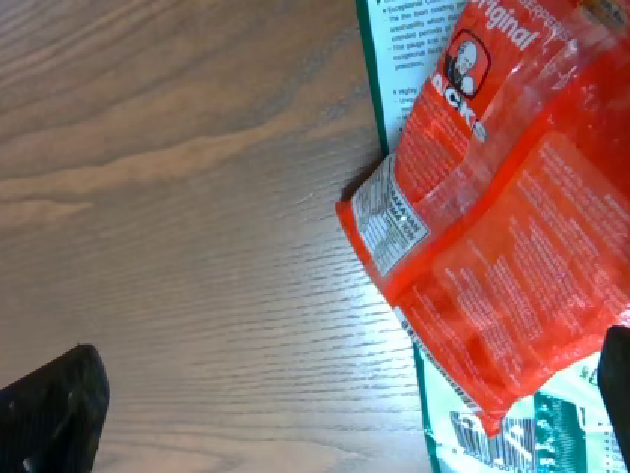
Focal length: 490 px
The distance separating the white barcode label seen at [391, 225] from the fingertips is 7.7 cm.
